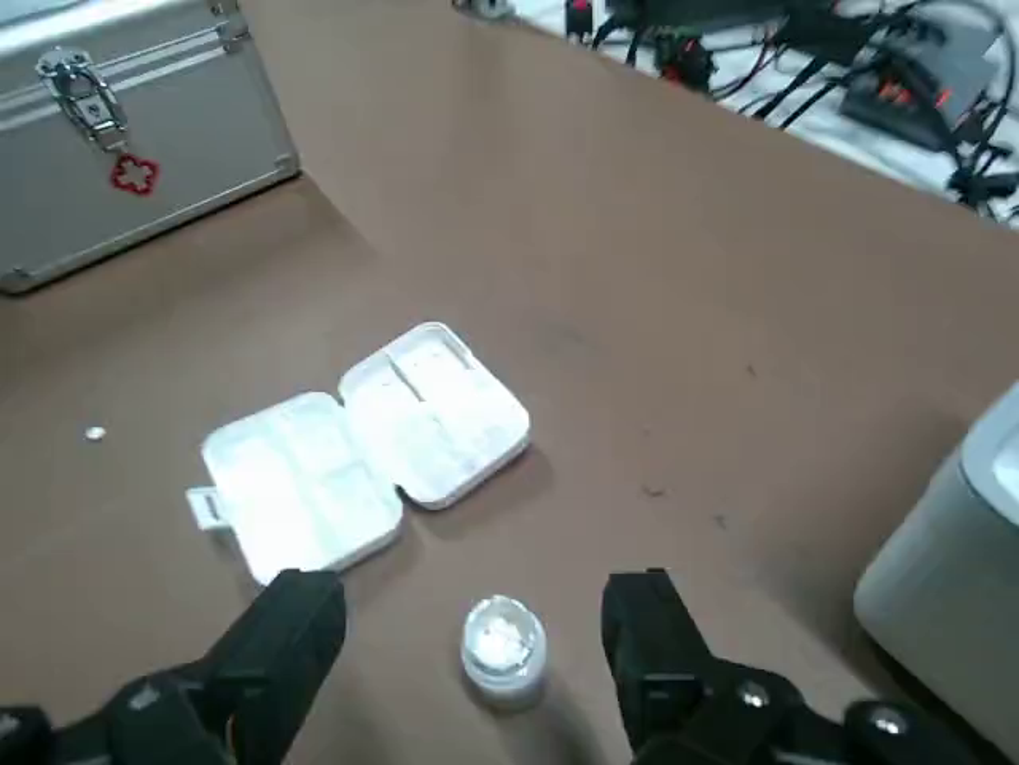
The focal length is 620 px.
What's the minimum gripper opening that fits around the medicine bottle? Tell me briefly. Around 1.3 inches across.
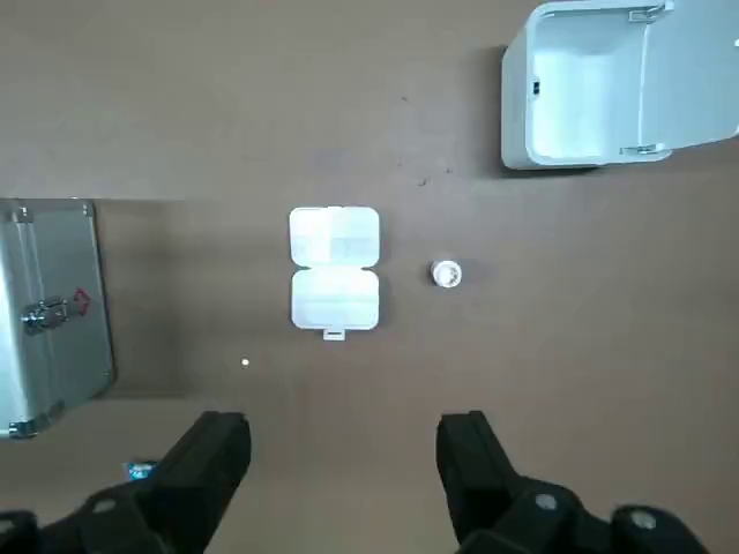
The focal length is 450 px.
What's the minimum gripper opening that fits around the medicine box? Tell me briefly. Around 3.8 inches across.
